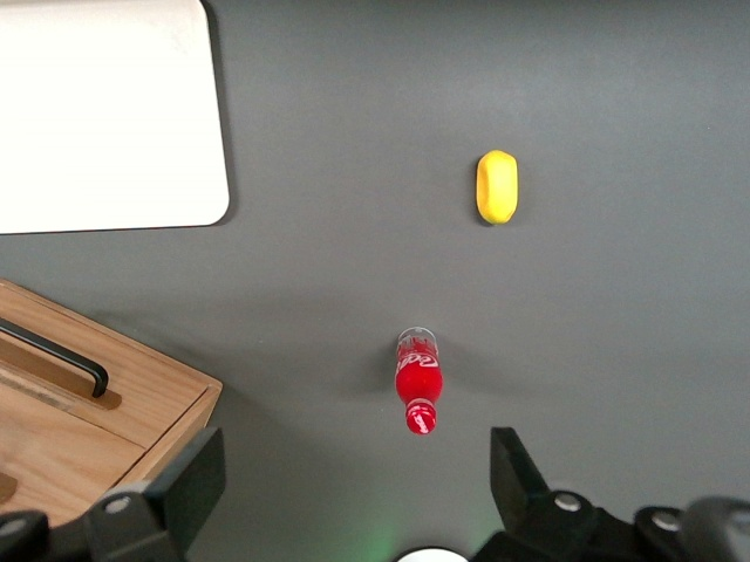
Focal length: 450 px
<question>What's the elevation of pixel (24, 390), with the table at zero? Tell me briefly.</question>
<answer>Its height is 0.162 metres.</answer>
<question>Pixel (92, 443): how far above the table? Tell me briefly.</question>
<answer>It's 0.191 metres up.</answer>
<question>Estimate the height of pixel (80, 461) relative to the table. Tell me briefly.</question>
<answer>It's 0.214 metres up.</answer>
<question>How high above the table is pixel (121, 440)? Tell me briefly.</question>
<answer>It's 0.174 metres up.</answer>
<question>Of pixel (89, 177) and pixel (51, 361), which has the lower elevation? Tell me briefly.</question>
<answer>Pixel (89, 177) is lower.</answer>
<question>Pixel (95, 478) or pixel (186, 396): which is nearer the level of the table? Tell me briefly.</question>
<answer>Pixel (186, 396) is lower.</answer>
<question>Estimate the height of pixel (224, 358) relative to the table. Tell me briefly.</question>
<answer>Its height is 0.000 metres.</answer>
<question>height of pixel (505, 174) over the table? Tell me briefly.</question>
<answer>It's 0.045 metres up.</answer>
